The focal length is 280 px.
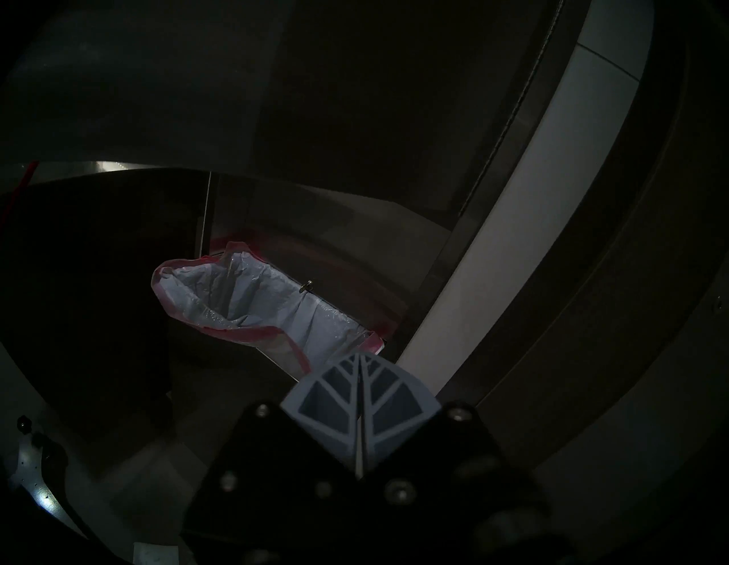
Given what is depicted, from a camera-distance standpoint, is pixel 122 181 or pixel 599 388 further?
pixel 122 181

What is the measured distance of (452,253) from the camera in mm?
337

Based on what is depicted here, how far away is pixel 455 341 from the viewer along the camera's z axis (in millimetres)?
369

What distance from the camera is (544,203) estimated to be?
0.276 meters

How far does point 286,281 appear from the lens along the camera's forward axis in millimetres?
571

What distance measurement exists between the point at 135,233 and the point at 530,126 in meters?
0.578

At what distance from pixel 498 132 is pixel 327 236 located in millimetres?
313

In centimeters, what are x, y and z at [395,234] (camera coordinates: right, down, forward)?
(5.6, -7.2, 43.4)

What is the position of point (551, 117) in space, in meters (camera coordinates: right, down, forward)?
(0.197, -0.168, 0.249)

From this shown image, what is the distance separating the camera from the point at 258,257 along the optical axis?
590 mm

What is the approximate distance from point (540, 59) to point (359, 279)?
393 millimetres

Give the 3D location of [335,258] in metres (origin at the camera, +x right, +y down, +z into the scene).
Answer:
(-0.044, -0.040, 0.505)

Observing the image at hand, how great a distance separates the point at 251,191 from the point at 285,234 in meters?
0.106

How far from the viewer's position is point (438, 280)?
1.171ft

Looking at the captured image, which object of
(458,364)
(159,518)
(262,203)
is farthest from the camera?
(159,518)

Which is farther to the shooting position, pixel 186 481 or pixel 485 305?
pixel 186 481

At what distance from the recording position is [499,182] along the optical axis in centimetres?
28.9

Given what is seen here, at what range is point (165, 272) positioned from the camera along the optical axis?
0.446 m

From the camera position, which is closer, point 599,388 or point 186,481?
point 599,388

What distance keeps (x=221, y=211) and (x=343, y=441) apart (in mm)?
550

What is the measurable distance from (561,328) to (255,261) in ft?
1.899

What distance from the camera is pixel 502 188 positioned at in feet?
0.949

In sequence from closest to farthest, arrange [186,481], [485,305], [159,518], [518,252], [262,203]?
[518,252] → [485,305] → [262,203] → [159,518] → [186,481]
